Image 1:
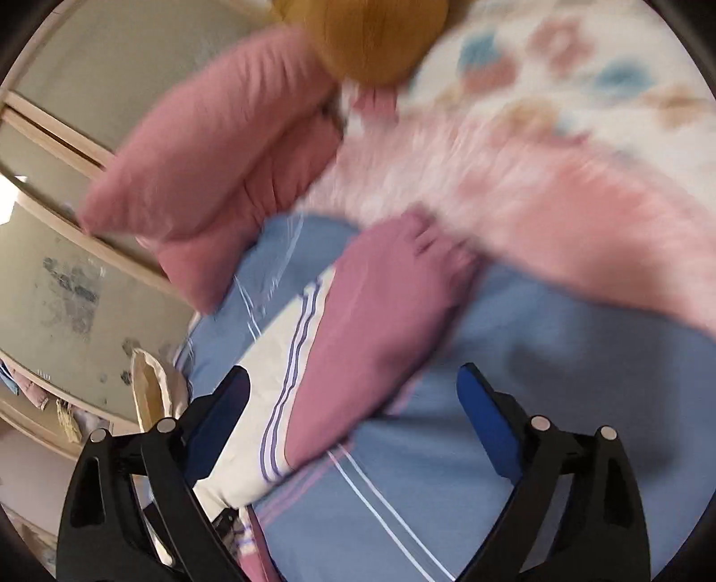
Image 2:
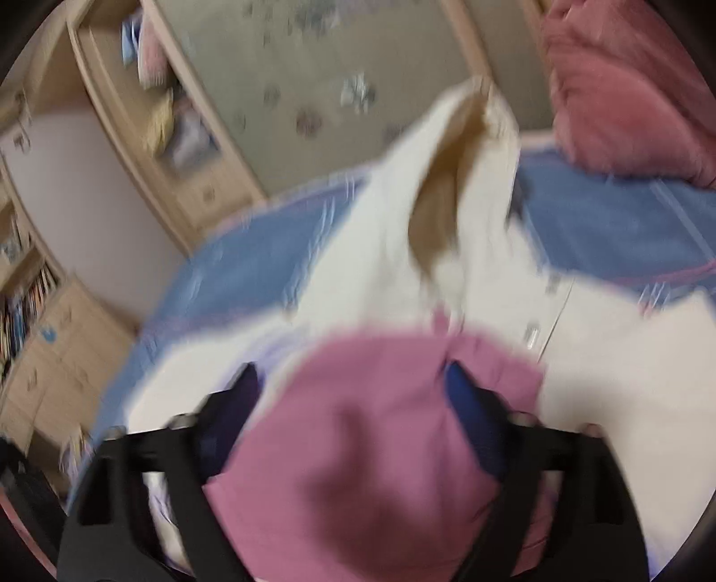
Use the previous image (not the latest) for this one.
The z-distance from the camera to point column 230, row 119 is 409 mm.
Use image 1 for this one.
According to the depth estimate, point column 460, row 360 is 168 mm from the camera.
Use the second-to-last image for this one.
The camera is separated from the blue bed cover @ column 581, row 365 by 107 mm.
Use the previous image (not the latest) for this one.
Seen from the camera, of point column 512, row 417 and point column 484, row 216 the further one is point column 484, row 216.
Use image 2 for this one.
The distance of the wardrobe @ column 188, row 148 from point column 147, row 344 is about 801 mm.
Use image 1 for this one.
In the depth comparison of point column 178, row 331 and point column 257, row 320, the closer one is point column 257, row 320.
